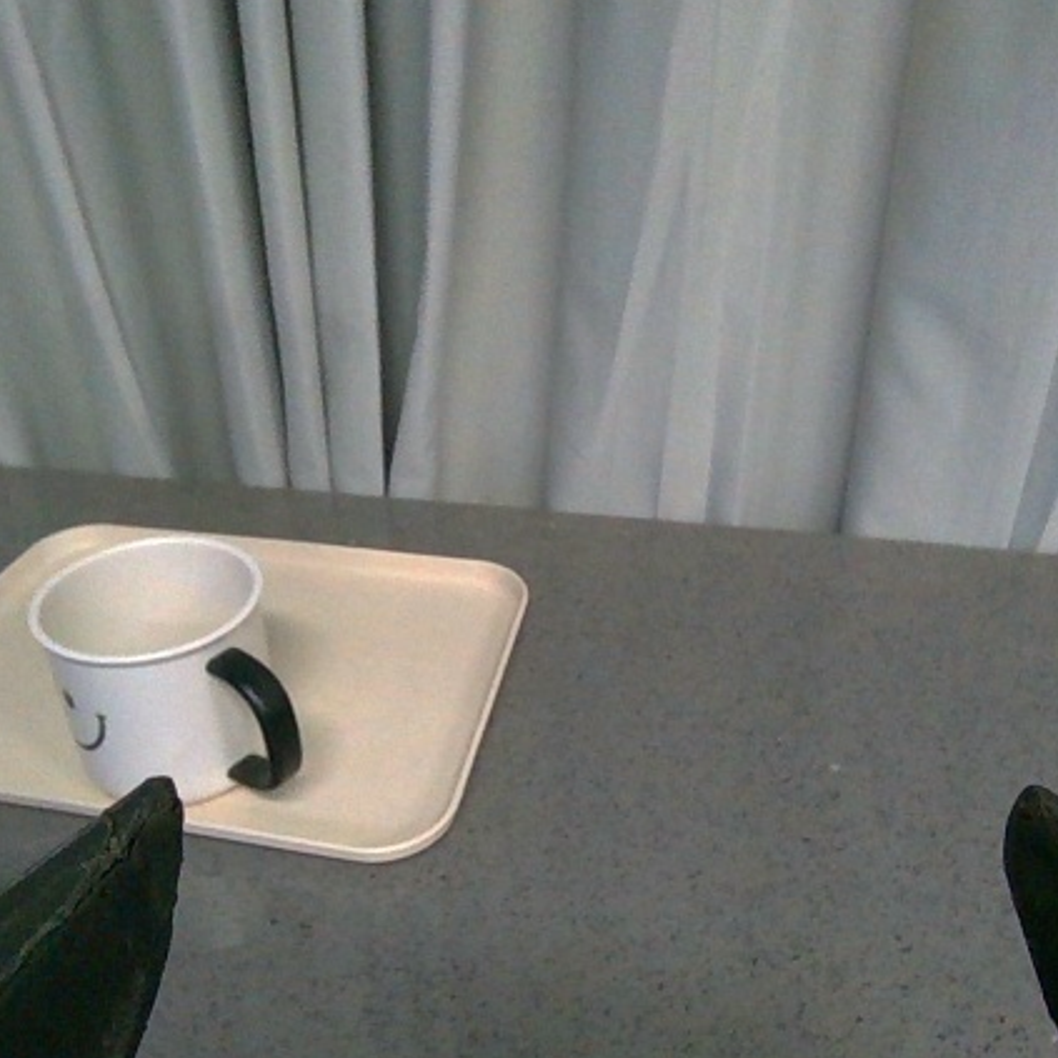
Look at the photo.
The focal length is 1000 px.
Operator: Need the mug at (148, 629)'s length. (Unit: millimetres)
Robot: about 118mm
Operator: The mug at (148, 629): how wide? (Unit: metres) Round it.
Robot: about 0.08m
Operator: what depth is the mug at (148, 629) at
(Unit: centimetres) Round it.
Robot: about 45cm
